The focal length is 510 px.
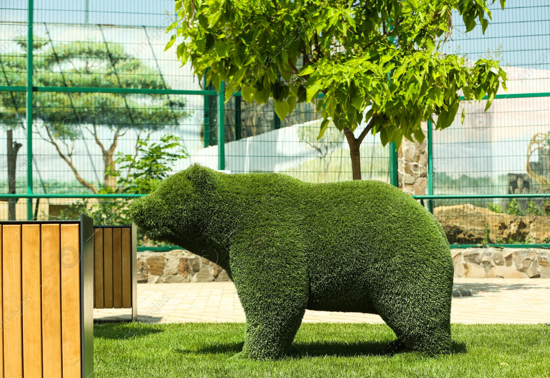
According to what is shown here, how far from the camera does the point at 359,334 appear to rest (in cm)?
563

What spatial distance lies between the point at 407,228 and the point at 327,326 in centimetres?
249

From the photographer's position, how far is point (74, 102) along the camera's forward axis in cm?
1131

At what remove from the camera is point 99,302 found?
684 centimetres

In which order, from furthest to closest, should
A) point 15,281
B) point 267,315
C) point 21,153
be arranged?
point 21,153
point 267,315
point 15,281

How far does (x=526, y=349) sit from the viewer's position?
4805 mm

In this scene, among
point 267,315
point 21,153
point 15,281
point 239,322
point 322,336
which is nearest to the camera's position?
point 15,281

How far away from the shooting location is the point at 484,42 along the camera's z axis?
38.4 feet

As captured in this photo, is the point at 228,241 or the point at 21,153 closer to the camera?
the point at 228,241

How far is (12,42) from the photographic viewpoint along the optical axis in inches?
453

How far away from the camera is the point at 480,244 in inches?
454

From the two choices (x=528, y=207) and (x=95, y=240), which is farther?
(x=528, y=207)

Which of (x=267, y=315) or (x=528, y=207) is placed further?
(x=528, y=207)

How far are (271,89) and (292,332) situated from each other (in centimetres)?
340

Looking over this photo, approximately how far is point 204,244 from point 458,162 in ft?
29.7

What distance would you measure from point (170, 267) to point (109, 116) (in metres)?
3.66

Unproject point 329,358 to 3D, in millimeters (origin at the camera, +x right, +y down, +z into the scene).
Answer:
(481, 1492, 4449)

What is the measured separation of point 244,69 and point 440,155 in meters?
7.65

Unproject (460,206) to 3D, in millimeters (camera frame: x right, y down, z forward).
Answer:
(4290, 397, 11719)

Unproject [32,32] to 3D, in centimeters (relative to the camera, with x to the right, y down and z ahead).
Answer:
(-533, -345, 1116)

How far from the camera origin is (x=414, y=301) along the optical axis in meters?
4.18

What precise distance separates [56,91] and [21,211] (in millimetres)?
2701

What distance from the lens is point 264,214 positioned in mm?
4383
